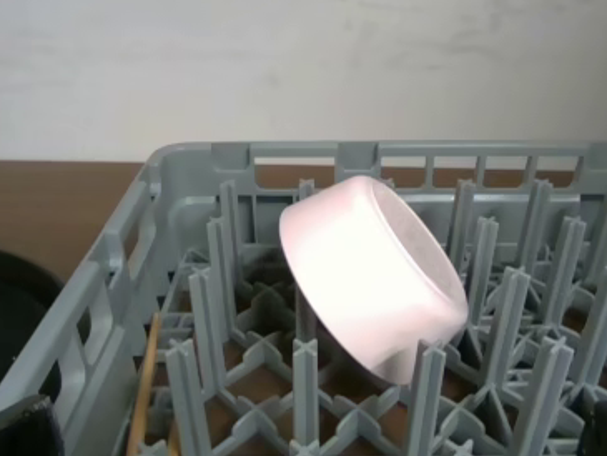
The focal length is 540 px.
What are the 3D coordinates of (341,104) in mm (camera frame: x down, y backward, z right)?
(-137, -598, 43)

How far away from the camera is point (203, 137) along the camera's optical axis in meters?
0.625

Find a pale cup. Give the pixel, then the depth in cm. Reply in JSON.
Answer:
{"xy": [371, 290], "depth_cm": 25.8}

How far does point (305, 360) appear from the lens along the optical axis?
0.231 metres

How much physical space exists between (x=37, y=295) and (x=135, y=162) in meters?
0.273

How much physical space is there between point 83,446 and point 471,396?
201 millimetres

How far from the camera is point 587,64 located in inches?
22.17

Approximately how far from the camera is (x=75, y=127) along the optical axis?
62.7cm

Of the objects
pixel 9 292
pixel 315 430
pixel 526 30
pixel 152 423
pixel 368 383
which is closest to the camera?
pixel 315 430

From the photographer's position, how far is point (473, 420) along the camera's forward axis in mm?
284

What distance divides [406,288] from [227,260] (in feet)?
0.464

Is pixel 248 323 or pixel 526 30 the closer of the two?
pixel 248 323

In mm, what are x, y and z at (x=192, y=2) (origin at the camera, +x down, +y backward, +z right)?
(-232, -556, -114)

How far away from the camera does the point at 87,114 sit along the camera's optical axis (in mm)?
619

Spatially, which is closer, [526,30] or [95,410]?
[95,410]

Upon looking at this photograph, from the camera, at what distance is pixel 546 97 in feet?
1.911

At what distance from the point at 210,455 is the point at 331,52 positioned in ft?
1.430

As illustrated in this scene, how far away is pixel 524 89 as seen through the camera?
0.580 metres
